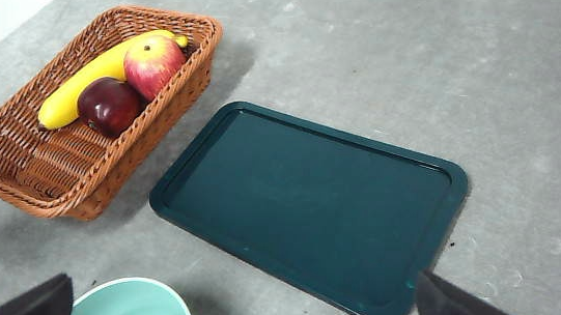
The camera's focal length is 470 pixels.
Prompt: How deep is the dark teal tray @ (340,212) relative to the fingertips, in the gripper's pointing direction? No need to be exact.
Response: 27 cm ahead.

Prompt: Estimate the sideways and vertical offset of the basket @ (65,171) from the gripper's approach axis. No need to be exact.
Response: In the gripper's frame, pointing the fingers straight at the basket @ (65,171) calls for a shift of 20 cm to the left and 11 cm down.

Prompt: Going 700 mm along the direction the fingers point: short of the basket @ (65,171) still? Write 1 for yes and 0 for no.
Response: 0

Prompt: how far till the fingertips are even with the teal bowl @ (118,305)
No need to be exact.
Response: 20 cm forward.

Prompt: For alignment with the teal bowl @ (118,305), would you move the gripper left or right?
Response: Left, that's it.

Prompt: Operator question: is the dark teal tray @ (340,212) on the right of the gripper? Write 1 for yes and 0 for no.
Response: 1

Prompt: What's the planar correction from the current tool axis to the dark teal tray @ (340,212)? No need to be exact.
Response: You'd move 8 cm to the right and 11 cm down.

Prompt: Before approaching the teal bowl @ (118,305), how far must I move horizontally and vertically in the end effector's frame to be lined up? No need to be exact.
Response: To line the gripper up with the teal bowl @ (118,305) in its own frame, it should move 10 cm to the left and 16 cm down.

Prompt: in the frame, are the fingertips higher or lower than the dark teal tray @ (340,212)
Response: The fingertips are lower in the frame.

